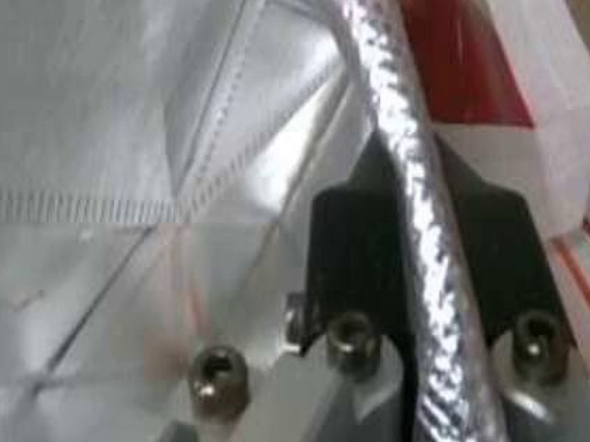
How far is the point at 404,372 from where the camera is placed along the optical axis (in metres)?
0.098

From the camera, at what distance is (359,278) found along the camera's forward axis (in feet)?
0.348

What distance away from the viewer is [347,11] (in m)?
0.116

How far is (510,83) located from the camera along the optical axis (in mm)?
179

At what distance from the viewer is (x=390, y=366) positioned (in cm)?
9.7

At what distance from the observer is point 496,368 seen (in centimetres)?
9.6

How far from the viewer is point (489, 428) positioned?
91 millimetres

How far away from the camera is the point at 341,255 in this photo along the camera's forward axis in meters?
0.108

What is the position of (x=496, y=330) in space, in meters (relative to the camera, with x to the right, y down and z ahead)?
(0.030, 0.012, 0.100)

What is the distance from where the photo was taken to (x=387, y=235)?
110 millimetres
